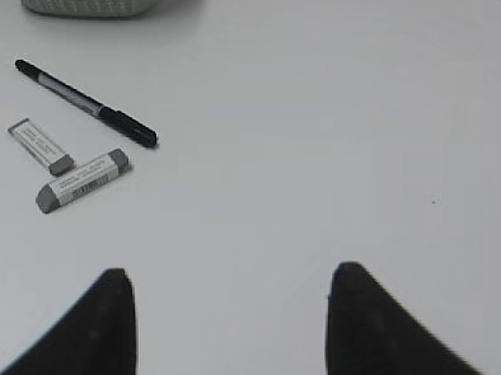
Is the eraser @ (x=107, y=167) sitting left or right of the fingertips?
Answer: Left.
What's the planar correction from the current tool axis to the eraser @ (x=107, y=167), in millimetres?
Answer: 81 millimetres to the left, 91 millimetres down.
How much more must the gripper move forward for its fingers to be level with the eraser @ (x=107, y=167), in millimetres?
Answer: Approx. 287 millimetres.
